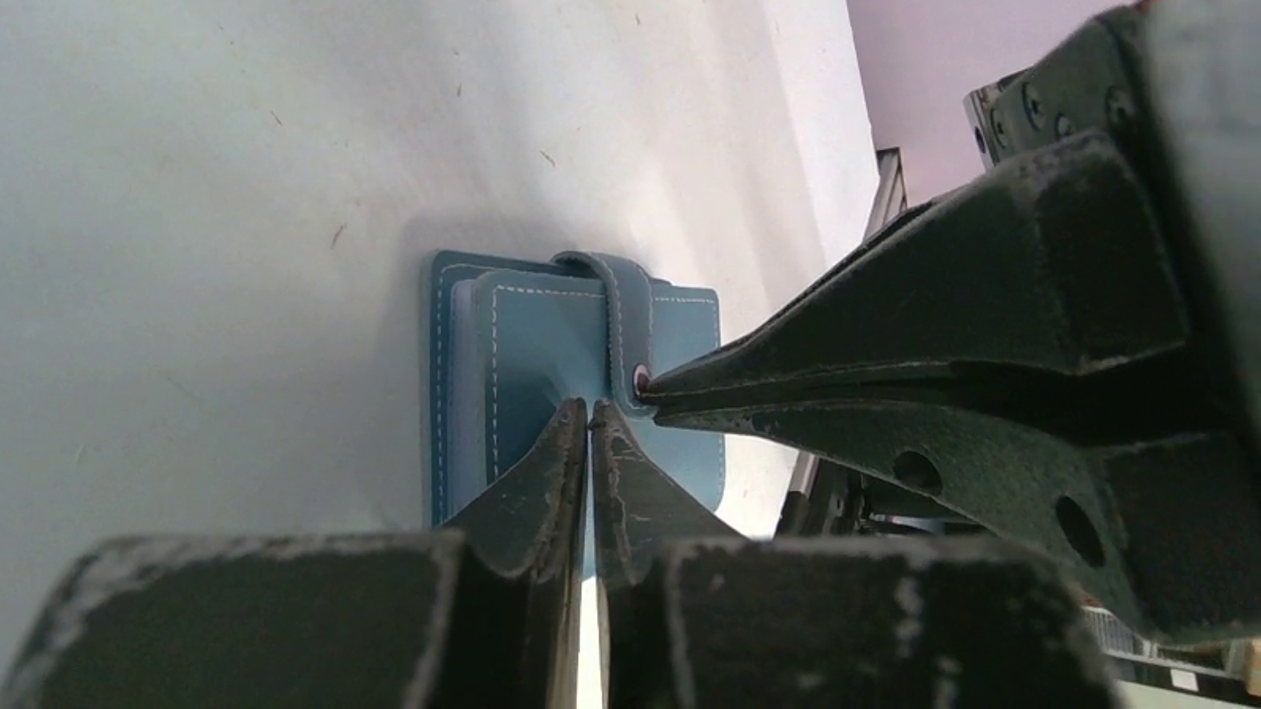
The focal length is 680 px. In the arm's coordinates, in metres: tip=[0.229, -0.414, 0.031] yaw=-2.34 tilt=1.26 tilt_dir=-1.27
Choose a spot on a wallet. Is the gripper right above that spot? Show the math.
Wallet: pixel (555, 329)
Spot straight below the gripper: (587, 413)
Error right in the image ≈ -0.007 m
Error up in the image ≈ 0.018 m
Image right, in the arm's axes = (cos(yaw), sin(yaw)) = (cos(-2.34), sin(-2.34)) = (-0.696, -0.718)
Image up, in the arm's axes = (-sin(yaw), cos(yaw)) = (0.718, -0.696)
Move = error right × image right + error up × image up = -0.007 × (-0.696, -0.718) + 0.018 × (0.718, -0.696) = (0.018, -0.008) m
New position = tip + move = (0.229, -0.414) + (0.018, -0.008) = (0.247, -0.422) m
Length of the move = √(0.018² + (-0.008)²) = 0.01970 m
Lined up (within 0.02 m)? 0.01970 < 0.02, so yes
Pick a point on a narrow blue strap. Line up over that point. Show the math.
Narrow blue strap: pixel (626, 278)
Spot straight below the gripper: (587, 413)
Error right in the image ≈ 0.020 m
Error up in the image ≈ 0.033 m
Image right, in the arm's axes = (cos(yaw), sin(yaw)) = (cos(-2.34), sin(-2.34)) = (-0.696, -0.718)
Image up, in the arm's axes = (-sin(yaw), cos(yaw)) = (0.718, -0.696)
Move = error right × image right + error up × image up = 0.020 × (-0.696, -0.718) + 0.033 × (0.718, -0.696) = (0.010, -0.037) m
New position = tip + move = (0.229, -0.414) + (0.010, -0.037) = (0.239, -0.451) m
Length of the move = √(0.010² + (-0.037)²) = 0.038 m
Lined up already (within 0.02 m)? 0.038 ≥ 0.02, so no
